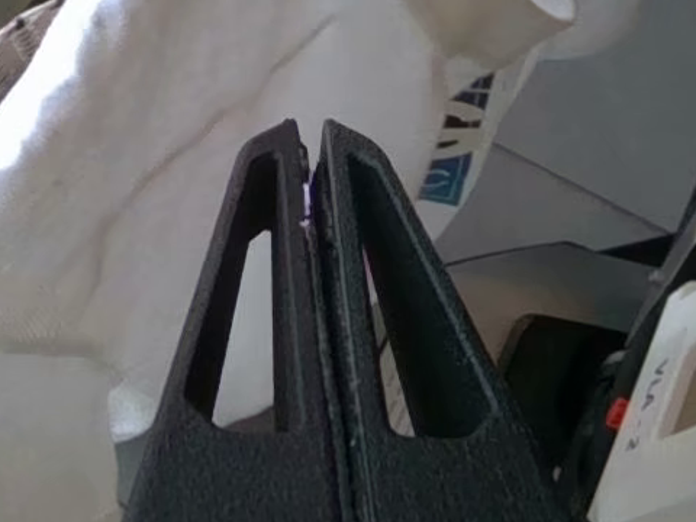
Depth estimate for point (593, 131), please. Use inches.

47.0

Depth estimate for point (670, 166), please. Use inches.

46.8

Depth estimate for point (631, 451), please. Use inches.

22.3

Depth estimate for point (548, 238), please. Use inches.

44.3

Depth estimate for point (679, 115), please. Use inches.

48.2

From point (670, 166), how far is point (631, 451), in inches?

27.6

what's the real distance point (548, 238) to point (593, 131)
Use inches.

6.5

